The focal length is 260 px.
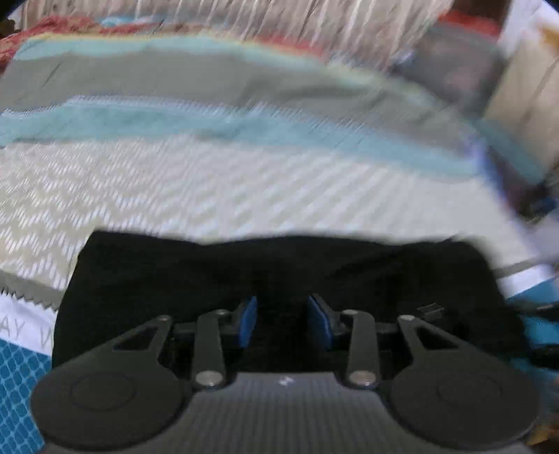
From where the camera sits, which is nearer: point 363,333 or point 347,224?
point 363,333

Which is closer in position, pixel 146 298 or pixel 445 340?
pixel 445 340

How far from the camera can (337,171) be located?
366mm

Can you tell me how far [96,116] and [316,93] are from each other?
0.417 meters

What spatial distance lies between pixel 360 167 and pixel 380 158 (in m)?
0.086

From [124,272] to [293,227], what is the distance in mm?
165

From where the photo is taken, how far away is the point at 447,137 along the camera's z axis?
0.566 m

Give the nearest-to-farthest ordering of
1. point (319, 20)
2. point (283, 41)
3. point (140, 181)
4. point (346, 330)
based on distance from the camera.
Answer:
point (346, 330) → point (140, 181) → point (283, 41) → point (319, 20)

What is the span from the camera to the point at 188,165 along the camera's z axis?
0.300m

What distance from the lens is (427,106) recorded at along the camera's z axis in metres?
0.591

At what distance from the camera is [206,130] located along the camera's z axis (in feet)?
1.183

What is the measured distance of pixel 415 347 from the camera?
0.068 meters

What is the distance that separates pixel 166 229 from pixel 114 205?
0.066 metres

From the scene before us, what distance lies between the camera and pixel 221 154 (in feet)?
1.119

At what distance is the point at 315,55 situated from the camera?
0.612m

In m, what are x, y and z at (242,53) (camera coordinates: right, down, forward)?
(-0.098, -0.415, 0.474)

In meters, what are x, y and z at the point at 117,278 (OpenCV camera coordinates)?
(-0.119, 0.029, 0.154)
